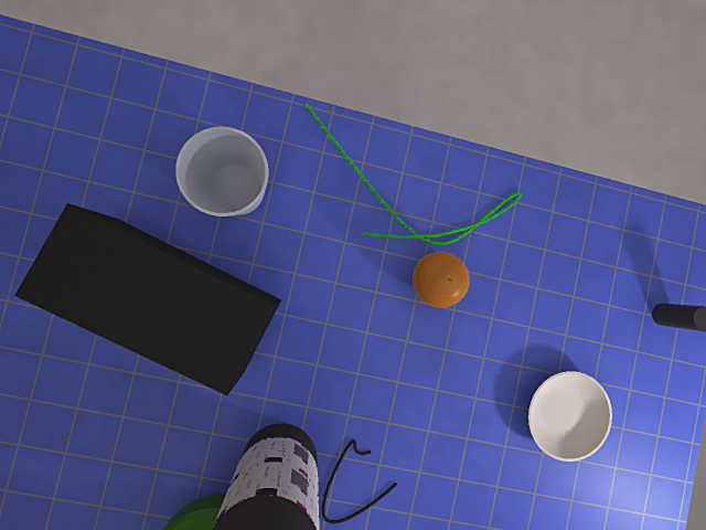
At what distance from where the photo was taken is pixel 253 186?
0.470 metres

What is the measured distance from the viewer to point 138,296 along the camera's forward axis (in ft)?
1.202

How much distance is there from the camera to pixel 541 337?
1.654ft

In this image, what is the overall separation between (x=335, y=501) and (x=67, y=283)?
0.374 meters

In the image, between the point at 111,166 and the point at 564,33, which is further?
the point at 564,33

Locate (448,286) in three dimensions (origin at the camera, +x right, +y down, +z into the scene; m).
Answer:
(0.104, 0.023, 0.433)

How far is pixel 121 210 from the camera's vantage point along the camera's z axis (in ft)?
1.501

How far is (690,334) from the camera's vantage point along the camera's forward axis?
525 millimetres

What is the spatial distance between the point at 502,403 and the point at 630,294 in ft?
0.730

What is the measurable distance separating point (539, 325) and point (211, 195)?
43.3 cm

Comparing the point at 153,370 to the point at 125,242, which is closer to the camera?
the point at 125,242

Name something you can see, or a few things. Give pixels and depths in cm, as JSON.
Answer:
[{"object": "box", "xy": [149, 297], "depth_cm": 36.7}, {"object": "cup", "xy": [222, 171], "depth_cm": 46.6}]

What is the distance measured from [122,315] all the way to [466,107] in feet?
4.481

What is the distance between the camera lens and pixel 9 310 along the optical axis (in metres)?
0.442

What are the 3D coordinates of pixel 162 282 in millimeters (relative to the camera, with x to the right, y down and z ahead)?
(-177, 16, 369)

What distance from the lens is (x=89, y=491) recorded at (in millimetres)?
445

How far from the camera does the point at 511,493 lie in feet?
1.620

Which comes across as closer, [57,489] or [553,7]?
[57,489]
